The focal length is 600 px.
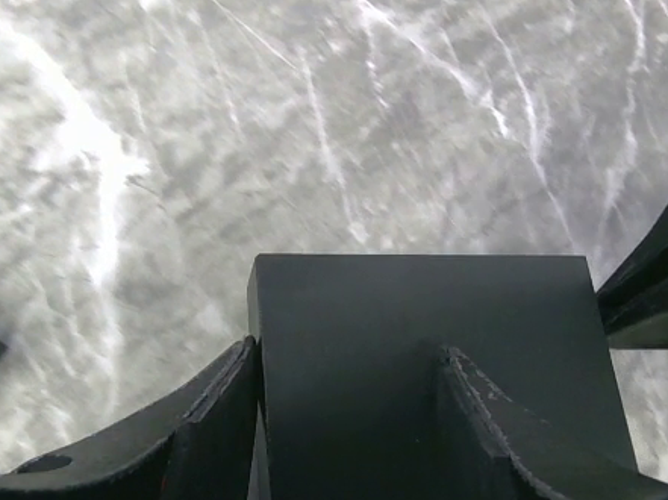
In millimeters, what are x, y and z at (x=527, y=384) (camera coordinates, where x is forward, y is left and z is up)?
(153, -52, -36)

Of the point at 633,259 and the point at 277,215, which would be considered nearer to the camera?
the point at 633,259

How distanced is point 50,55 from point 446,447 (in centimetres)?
16.8

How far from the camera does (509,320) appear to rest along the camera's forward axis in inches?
6.27

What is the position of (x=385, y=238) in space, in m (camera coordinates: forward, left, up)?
(0.192, -0.017, 0.003)

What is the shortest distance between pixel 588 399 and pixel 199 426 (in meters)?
0.111

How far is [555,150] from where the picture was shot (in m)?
0.222

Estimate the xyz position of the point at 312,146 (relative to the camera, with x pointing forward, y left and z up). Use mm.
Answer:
(201, 7, 34)

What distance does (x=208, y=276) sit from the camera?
0.576ft

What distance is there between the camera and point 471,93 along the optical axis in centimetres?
22.5

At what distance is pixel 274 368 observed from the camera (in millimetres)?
141

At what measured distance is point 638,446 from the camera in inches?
7.06

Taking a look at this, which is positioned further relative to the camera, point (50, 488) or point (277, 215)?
point (277, 215)

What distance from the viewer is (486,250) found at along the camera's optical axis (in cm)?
19.8

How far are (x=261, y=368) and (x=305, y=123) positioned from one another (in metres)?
0.096

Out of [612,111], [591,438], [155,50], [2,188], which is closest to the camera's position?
[591,438]

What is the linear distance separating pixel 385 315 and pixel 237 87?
10.0cm

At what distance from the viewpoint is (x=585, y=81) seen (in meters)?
0.241

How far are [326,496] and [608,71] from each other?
0.690 ft

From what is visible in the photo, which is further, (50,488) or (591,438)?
(591,438)

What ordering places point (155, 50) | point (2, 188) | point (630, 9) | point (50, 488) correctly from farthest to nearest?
point (630, 9) → point (155, 50) → point (2, 188) → point (50, 488)

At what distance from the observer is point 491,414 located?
0.312ft

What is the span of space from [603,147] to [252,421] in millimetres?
177
